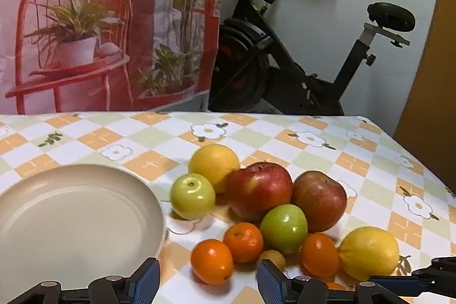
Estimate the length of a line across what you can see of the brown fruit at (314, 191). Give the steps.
Real span ≈ 6.4 cm
Edge pixels: (303, 172), (335, 224)
Span in the image = √((335 − 303)² + (224 − 172)²) = 61 px
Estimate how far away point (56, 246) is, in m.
0.258
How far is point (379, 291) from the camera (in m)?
0.084
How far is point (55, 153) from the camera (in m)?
0.384
